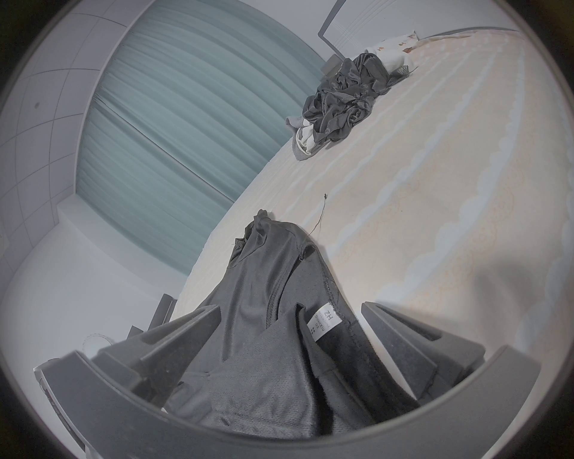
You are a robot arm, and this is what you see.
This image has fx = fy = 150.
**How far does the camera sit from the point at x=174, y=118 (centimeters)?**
Roughly 112.0 cm

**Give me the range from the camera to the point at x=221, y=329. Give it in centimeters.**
Roughly 21.4 cm

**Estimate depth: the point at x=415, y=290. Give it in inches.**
Roughly 3.0 in

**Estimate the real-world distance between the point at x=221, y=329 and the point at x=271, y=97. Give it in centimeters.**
Roughly 171.2 cm

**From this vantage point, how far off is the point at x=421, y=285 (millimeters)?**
Roughly 76 mm

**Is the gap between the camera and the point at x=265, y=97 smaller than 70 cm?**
No

